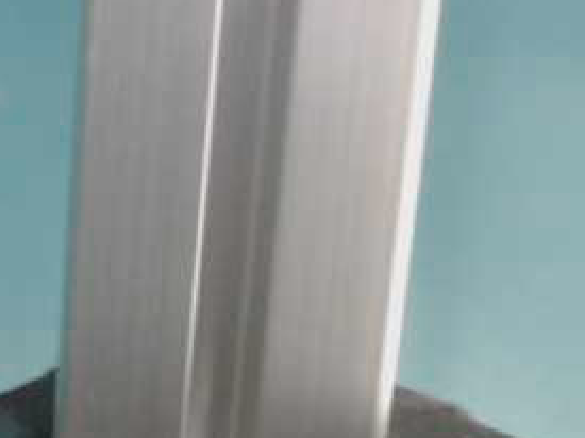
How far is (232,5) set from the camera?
0.113m

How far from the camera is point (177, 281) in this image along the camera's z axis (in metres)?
0.112

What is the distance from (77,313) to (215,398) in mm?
15

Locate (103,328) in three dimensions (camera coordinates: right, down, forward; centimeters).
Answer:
(-1.6, 0.9, 11.2)

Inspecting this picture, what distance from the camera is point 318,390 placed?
0.114m

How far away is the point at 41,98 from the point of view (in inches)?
17.36

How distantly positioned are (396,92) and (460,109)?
0.355 m

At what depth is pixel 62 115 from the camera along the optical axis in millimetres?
442

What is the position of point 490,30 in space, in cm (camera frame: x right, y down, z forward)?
(6.5, -6.2, 46.0)

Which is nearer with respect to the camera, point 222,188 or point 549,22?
point 222,188

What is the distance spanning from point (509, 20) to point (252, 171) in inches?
14.10

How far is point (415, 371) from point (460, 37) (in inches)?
4.46

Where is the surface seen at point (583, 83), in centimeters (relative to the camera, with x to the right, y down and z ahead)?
(9.7, -4.5, 46.4)

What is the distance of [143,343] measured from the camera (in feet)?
0.370

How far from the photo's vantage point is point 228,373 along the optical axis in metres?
0.118

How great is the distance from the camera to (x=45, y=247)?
0.447 metres

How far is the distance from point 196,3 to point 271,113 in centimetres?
1.1

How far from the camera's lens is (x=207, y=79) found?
0.364 feet

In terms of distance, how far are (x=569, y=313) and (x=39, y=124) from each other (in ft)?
0.625
